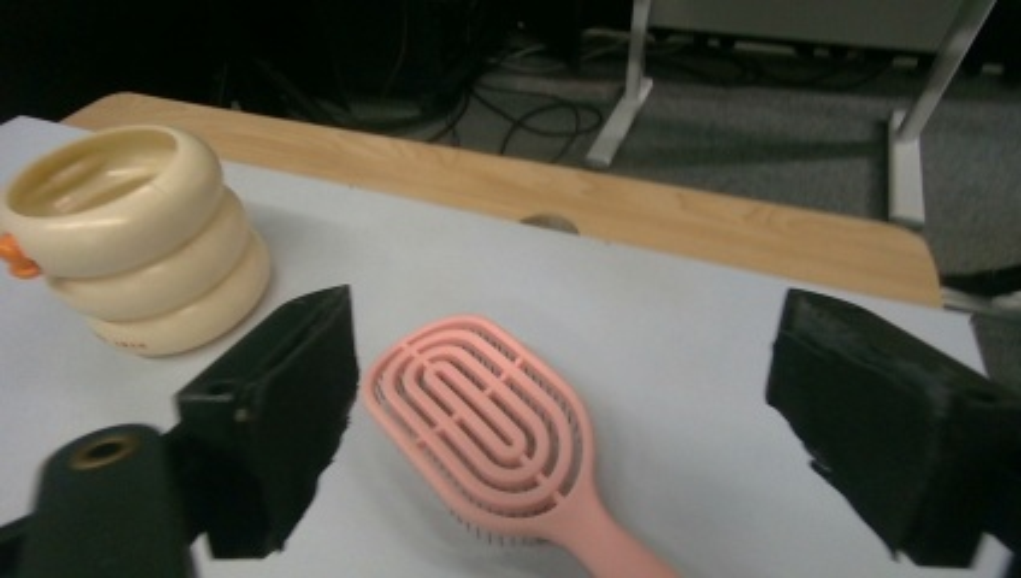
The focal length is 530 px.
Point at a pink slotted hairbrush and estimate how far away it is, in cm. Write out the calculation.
Location: (477, 410)
Edges: (462, 520), (586, 416)
Apparent size = √((586 - 462)² + (520 - 416)²) = 162 px
Actual size ≈ 6.5 cm
Distance from the camera = focal length · actual size / apparent size = 530 · 6.5 / 162 = 21.3 cm
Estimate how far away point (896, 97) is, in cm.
157.5
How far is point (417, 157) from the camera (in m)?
0.462
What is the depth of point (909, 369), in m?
0.066
